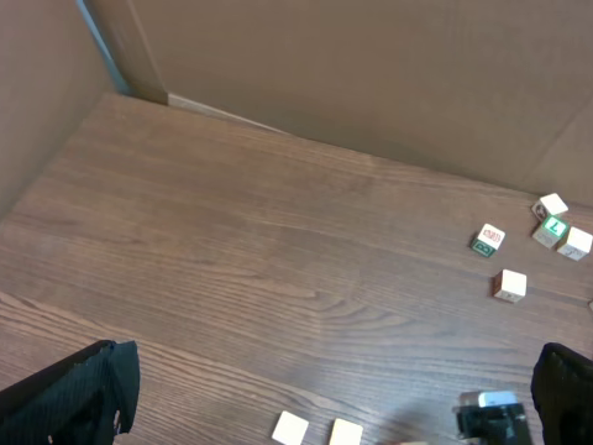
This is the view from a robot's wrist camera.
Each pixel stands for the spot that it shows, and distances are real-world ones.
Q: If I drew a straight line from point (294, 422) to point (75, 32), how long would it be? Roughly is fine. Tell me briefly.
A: Between point (294, 422) and point (75, 32), the distance is 68cm.
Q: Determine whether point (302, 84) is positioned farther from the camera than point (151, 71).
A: nope
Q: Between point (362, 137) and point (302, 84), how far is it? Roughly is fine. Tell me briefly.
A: The real-world distance between point (302, 84) and point (362, 137) is approximately 13cm.
